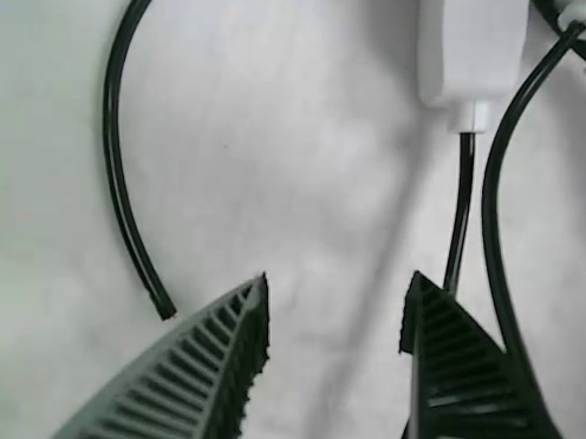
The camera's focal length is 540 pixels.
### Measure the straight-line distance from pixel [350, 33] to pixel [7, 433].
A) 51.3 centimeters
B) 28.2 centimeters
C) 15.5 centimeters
C

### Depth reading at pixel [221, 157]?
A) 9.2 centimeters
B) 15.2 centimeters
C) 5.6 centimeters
B

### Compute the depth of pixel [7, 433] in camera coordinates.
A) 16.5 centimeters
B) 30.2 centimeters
A

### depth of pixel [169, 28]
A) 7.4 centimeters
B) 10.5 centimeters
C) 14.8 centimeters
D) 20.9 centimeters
C

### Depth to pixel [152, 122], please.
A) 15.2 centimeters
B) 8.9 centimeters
A

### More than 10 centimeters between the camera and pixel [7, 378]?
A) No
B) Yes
B

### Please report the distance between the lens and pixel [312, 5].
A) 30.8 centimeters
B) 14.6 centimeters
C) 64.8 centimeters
B

